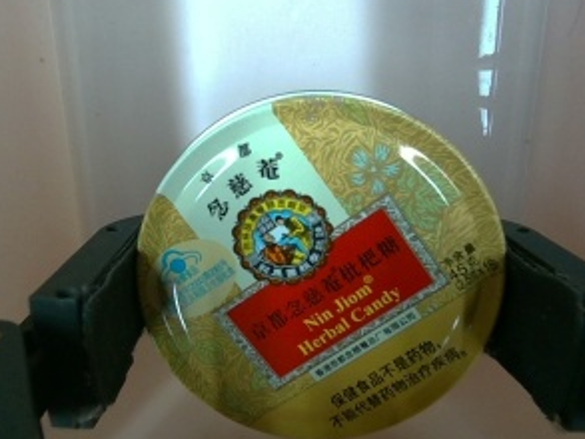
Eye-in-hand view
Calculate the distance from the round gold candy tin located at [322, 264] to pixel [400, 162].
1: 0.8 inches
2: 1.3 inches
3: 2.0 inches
1: 0.8 inches
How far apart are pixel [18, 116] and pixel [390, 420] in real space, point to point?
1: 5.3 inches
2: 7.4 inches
1: 5.3 inches
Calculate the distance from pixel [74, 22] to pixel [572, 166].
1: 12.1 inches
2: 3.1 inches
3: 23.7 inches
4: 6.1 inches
4: 6.1 inches
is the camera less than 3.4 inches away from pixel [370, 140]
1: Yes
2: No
1: Yes
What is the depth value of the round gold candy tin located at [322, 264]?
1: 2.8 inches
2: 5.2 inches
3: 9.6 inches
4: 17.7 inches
1: 2.8 inches
